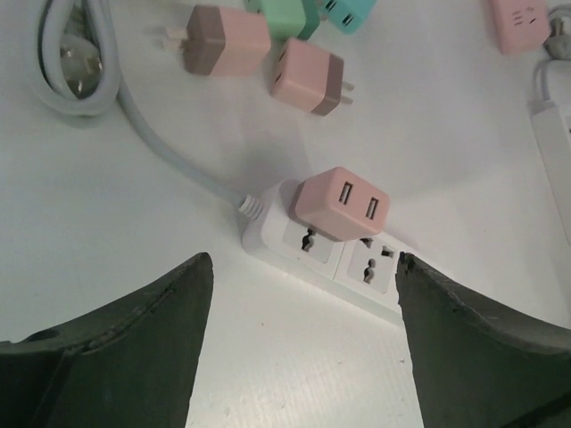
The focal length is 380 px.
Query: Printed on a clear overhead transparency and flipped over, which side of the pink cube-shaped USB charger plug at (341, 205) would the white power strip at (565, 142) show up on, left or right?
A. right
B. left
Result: B
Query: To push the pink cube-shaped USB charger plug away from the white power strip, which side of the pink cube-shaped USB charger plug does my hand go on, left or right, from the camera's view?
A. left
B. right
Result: B
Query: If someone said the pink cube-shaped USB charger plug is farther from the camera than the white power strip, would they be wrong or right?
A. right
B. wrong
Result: B
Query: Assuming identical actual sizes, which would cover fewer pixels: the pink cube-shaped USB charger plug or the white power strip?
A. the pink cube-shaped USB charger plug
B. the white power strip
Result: B
